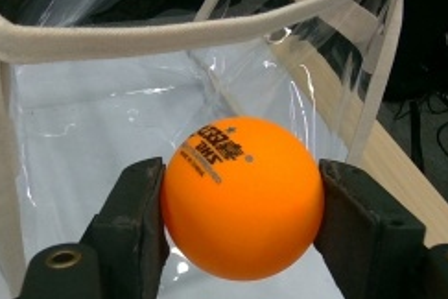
Q1. How long would a straight line from the bag near <238, 56> to the orange ball near <242, 198> be? Tell me briefly.
A1. Best guess: 42.3 cm.

Q2. More than 2 cm wide: is that true of the orange ball?
A2. Yep

Q3. How far from the camera would you say the bag is? Tell me briefly.
A3. Somewhere near 46.8 cm.

